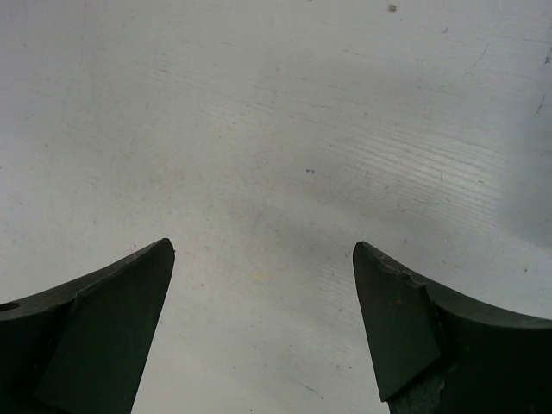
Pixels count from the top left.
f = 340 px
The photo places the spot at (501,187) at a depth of 0.24 m.
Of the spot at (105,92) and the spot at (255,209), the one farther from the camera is the spot at (105,92).
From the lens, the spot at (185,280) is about 0.35 m away.
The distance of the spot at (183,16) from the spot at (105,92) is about 0.13 m.
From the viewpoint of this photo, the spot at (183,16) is 0.34 m away.
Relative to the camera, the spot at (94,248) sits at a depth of 0.40 m.
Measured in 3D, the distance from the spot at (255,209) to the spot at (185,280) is 0.11 m.
